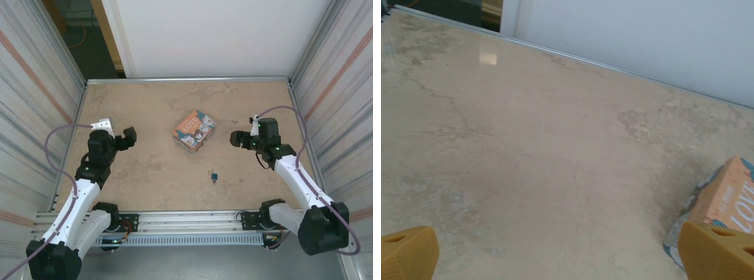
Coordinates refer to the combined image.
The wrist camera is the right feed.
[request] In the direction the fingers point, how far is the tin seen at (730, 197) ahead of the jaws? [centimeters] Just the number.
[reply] 17.3
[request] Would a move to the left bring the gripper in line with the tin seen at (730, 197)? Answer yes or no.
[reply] no
